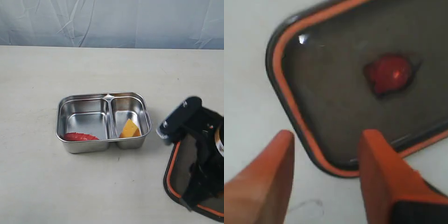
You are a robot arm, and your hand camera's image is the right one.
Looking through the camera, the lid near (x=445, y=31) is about 236 mm away.
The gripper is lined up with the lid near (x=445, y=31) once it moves 98 mm right and 24 mm up.
